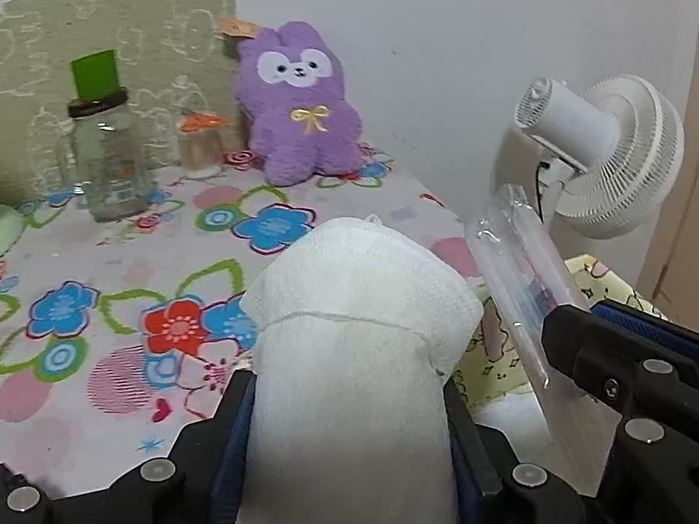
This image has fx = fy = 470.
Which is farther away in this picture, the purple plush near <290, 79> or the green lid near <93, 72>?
purple plush
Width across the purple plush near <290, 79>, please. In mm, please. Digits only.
117
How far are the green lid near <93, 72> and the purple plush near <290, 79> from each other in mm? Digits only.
227
